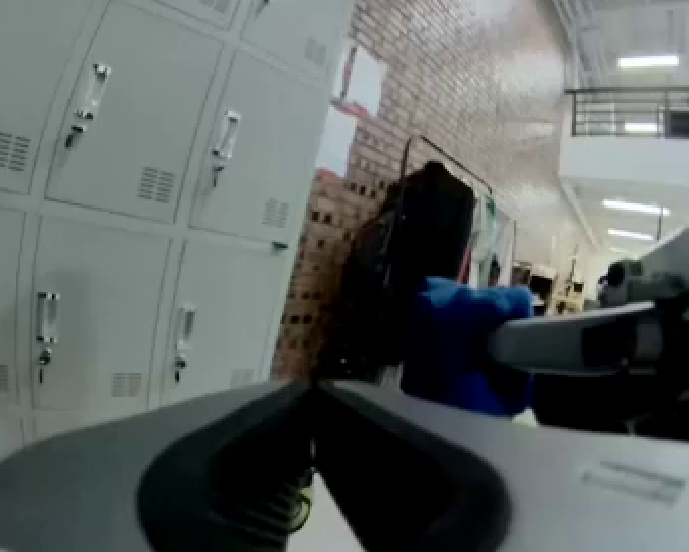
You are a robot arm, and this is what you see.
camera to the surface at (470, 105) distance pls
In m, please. The surface at (470, 105) sits about 1.767 metres away.
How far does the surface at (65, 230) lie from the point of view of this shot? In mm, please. 429 millimetres, roughly.
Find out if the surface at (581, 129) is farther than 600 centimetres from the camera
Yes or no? no
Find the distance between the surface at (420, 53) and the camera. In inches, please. 55.3 inches, roughly.
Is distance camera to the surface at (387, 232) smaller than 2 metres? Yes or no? yes
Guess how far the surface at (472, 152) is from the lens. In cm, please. Maybe 187.4 centimetres.
